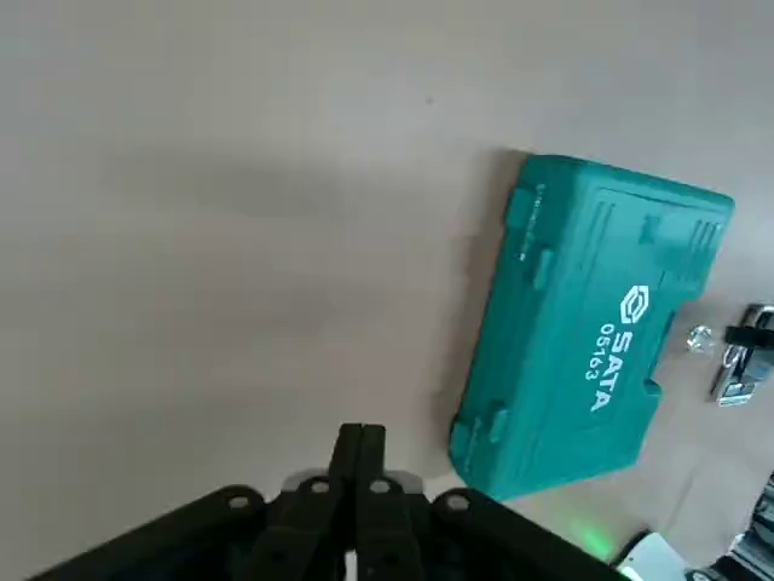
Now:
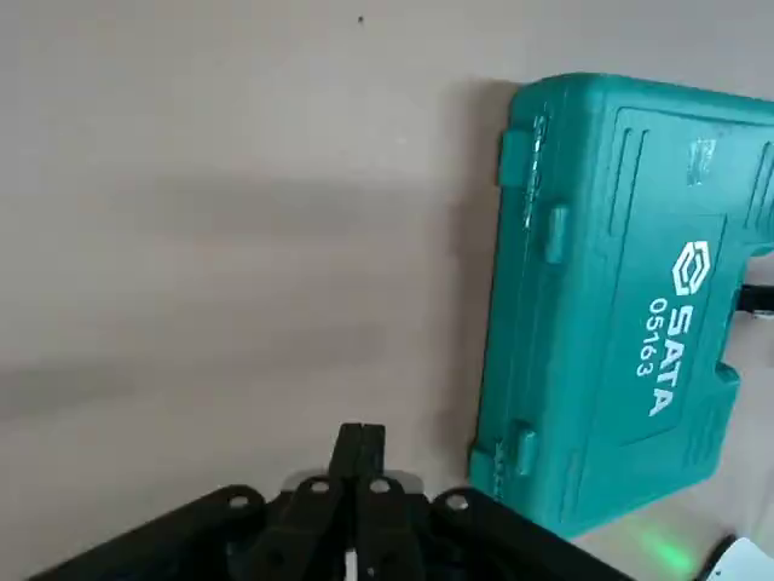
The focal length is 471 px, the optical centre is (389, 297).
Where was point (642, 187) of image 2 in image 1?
[606, 243]
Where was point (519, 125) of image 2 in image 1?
[525, 185]
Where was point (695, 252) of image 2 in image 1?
[639, 293]
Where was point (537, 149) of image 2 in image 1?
[537, 205]
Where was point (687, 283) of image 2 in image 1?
[630, 315]
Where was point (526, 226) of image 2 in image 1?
[521, 259]
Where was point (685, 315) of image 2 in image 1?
[626, 338]
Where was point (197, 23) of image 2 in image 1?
[324, 97]
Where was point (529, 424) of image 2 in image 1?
[503, 403]
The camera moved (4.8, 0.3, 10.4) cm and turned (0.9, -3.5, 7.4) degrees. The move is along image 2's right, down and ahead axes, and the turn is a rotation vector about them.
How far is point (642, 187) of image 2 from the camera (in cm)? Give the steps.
Same point in image 1: (606, 243)
Lens distortion: small
Without the rotation = (606, 243) rotated by (-0.9, 3.5, -7.4) degrees = (633, 219)
Shift in y = 219 - 187 = 32 px
Pixels from centre = 219 - 297 = -78 px
Depth = (focal length * move down - pixels from centre * move ahead) / shift = (471 * 0.3 - (-78) * 10.4) / 32 = (141.3 - (-811.2)) / 32 = 952.5 / 32 = 29.8 cm
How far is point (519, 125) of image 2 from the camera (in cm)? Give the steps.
Same point in image 1: (525, 185)
Lens distortion: small
Without the rotation = (525, 185) rotated by (-0.9, 3.5, -7.4) degrees = (541, 172)
Shift in y = 172 - 125 = 47 px
Pixels from centre = 172 - 297 = -125 px
Depth = (focal length * move down - pixels from centre * move ahead) / shift = (471 * 0.3 - (-125) * 10.4) / 47 = (141.3 - (-1300)) / 47 = 1441.3 / 47 = 30.7 cm
